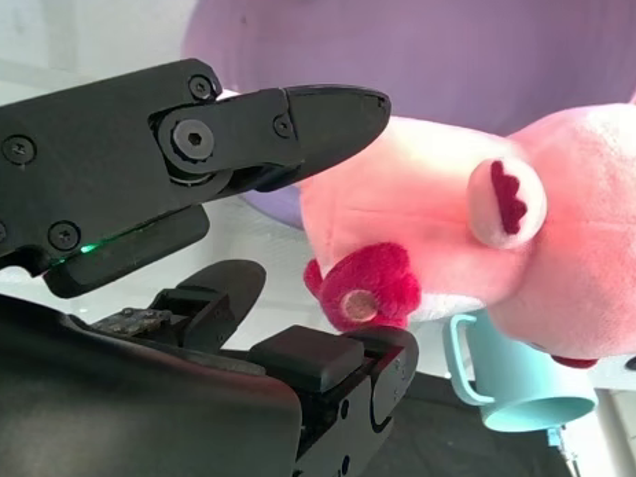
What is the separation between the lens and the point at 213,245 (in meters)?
0.355

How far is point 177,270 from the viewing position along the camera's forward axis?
37.7cm

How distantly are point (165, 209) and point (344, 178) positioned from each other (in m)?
0.117

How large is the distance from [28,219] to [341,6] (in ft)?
0.612

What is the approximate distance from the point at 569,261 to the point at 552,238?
11 millimetres

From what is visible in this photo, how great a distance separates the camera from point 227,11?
8.54 inches

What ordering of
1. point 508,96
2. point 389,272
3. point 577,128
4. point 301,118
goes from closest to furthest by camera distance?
point 301,118 < point 389,272 < point 577,128 < point 508,96

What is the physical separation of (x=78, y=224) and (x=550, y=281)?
179 millimetres

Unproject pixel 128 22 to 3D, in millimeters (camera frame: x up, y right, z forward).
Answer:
(90, -79, 229)

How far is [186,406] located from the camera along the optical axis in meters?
0.068

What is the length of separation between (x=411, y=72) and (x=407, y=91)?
0.035 feet

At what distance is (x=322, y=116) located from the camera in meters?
0.108

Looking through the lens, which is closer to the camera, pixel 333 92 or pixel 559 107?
pixel 333 92

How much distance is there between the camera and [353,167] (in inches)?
7.71

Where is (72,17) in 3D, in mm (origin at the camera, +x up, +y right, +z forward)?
(90, -101, 225)

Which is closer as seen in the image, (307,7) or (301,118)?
(301,118)

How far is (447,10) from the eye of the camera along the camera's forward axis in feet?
0.761

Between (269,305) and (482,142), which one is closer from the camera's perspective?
(482,142)

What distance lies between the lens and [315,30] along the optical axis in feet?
0.767

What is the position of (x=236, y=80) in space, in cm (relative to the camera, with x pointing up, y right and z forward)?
(6.9, -3.5, 24.0)

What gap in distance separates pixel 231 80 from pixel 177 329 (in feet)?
0.471

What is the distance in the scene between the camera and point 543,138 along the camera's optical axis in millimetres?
222

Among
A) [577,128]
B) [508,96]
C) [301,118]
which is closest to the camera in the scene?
[301,118]
